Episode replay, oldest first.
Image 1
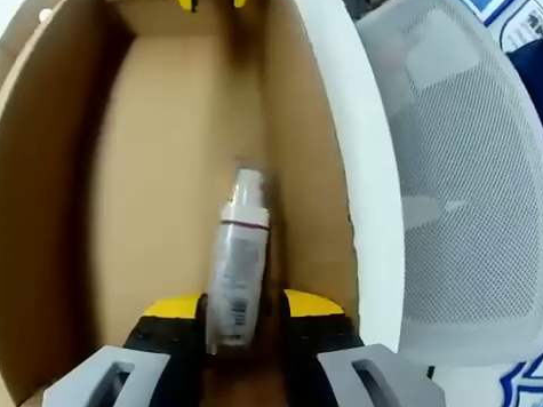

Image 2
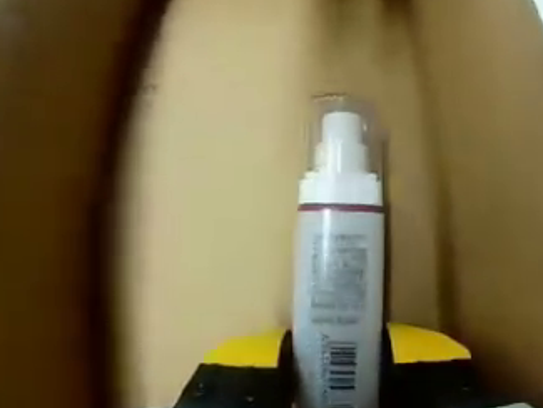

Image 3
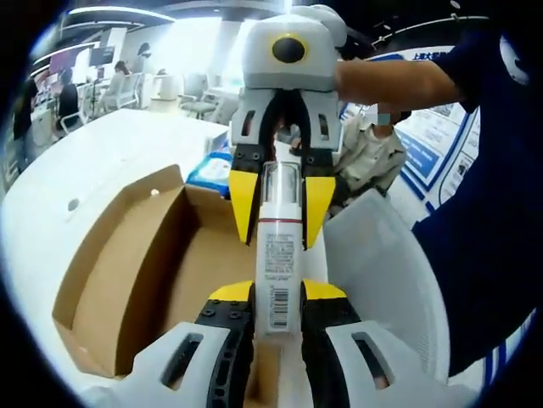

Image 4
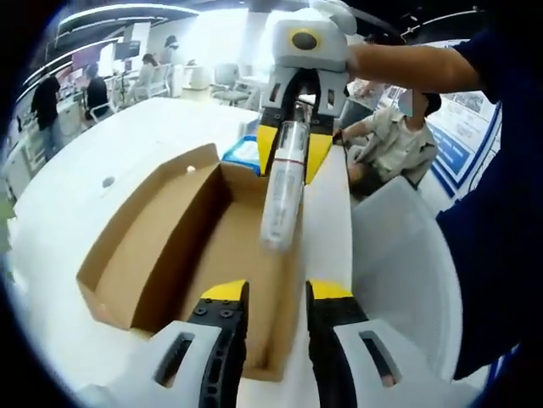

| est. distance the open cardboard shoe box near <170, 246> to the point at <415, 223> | 396mm |
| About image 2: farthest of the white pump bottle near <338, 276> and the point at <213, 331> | The point at <213, 331> |
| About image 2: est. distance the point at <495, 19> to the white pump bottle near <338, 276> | 87mm |
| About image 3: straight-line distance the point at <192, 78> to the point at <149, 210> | 2919mm |
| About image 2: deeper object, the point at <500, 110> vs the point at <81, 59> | The point at <81, 59> |
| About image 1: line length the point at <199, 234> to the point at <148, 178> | 51mm |
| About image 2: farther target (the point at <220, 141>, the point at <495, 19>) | The point at <220, 141> |
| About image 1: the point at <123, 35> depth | 154mm |
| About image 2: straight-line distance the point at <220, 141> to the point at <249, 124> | 14mm |
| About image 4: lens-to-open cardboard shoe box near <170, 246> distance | 183mm |
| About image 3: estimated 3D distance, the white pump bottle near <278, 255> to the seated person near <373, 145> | 1064mm |
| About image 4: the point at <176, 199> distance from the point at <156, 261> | 116mm |
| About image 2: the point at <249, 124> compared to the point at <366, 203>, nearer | The point at <366, 203> |
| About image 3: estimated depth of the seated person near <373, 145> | 919mm |
